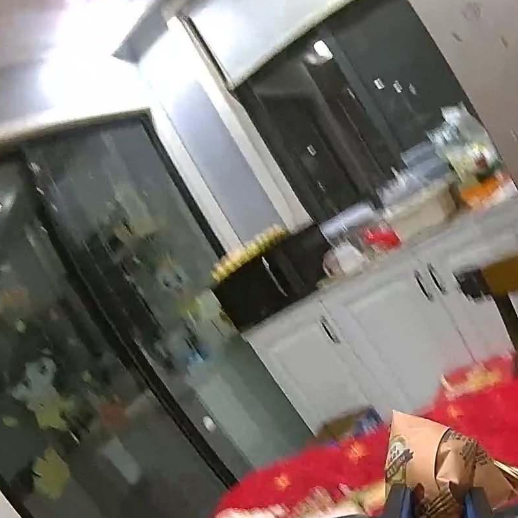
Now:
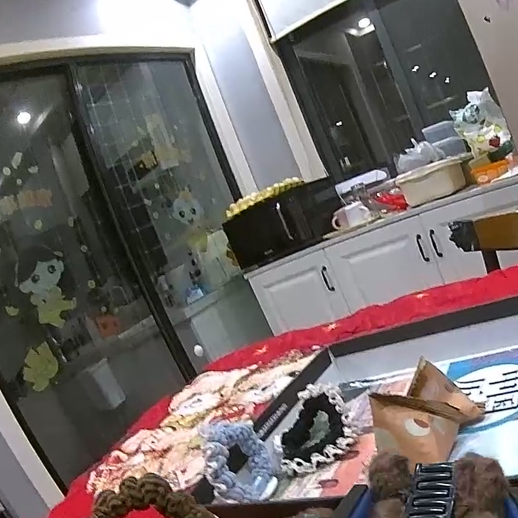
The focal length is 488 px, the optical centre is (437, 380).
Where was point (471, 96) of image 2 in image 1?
[448, 115]
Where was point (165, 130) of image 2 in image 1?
[137, 197]
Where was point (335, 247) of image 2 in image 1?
[331, 295]
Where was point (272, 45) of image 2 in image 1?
[230, 91]
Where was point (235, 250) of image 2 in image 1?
[228, 311]
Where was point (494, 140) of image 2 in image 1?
[481, 160]
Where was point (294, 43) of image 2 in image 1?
[252, 85]
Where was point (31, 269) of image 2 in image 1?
[21, 373]
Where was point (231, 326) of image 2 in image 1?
[240, 391]
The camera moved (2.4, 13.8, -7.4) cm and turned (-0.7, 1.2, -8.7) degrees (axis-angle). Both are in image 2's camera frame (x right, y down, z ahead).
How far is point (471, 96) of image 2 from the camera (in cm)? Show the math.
Match in image 1: (448, 115)
Lens distortion: too large to triangulate
Depth by eye ≈ 174.3 cm
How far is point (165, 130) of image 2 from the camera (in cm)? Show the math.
Match in image 1: (137, 197)
Lens distortion: too large to triangulate
Depth by eye ≈ 187.7 cm
